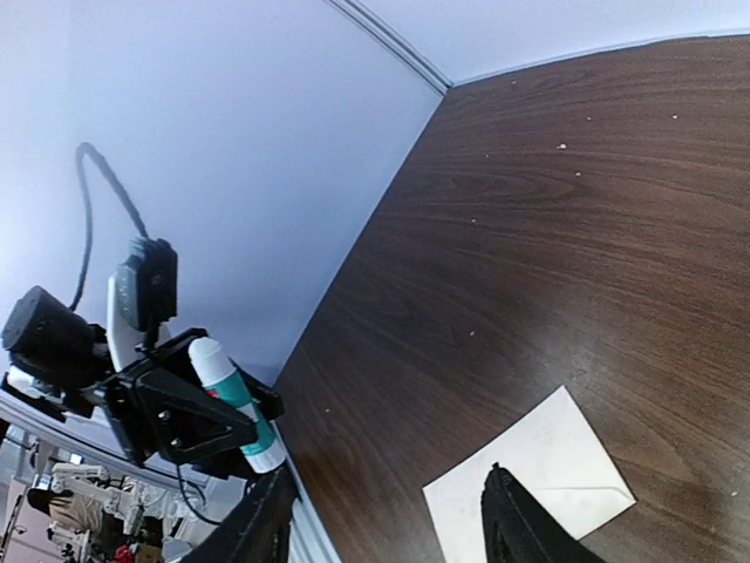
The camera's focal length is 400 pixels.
If you flipped this picture across its vertical axis, on which side of the glue stick @ 217,372 would the envelope @ 553,452 be: right or left?
Left.

Which side of the envelope @ 553,452 is its near side to the gripper, right or left, as the camera sees it?
Left.

In the camera's view, which direction should the gripper travel to reach the glue stick @ 217,372, left or right?
Left.

